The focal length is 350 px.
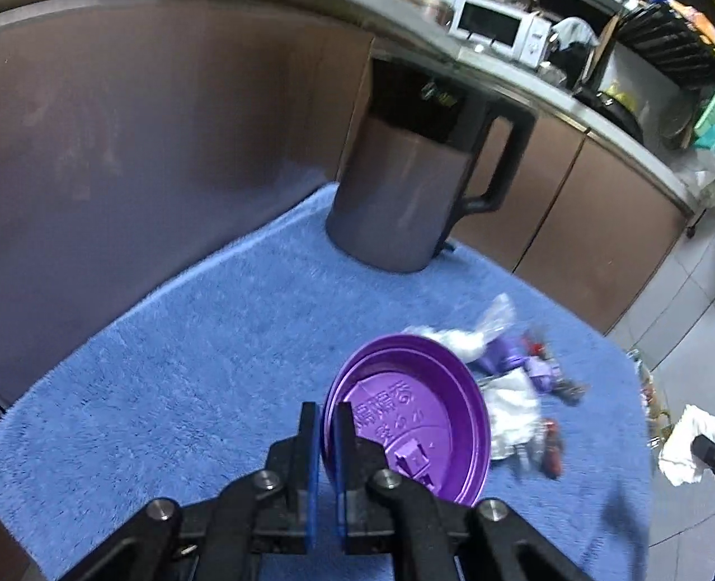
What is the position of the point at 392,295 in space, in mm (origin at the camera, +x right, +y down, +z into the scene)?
(39, 5, 378)

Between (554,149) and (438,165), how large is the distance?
78.8 centimetres

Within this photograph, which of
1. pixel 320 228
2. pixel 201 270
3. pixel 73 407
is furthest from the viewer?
pixel 320 228

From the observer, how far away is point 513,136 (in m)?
0.353

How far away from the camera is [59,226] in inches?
6.58

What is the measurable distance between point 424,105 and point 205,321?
0.291 metres

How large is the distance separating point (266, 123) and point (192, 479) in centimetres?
33.8

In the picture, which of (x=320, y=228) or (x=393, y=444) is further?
(x=320, y=228)

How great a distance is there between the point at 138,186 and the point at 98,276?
0.264 ft

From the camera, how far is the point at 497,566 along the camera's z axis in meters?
0.045

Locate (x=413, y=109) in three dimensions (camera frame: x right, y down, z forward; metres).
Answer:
(0.058, -0.179, 0.305)

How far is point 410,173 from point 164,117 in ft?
0.799

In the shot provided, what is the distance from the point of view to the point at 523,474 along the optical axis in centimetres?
24.5

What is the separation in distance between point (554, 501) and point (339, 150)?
1.784 ft

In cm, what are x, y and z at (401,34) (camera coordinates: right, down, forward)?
(9.0, -45.7, 48.4)

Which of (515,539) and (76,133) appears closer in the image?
(515,539)

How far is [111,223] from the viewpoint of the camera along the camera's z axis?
0.212 meters

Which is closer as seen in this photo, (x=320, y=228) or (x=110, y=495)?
(x=110, y=495)

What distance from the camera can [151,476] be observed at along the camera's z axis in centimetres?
16.9

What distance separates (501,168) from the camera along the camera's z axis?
0.383 metres

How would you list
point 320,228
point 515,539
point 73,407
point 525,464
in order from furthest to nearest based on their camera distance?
point 320,228 > point 525,464 > point 73,407 > point 515,539

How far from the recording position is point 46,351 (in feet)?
0.613

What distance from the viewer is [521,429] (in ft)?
0.771
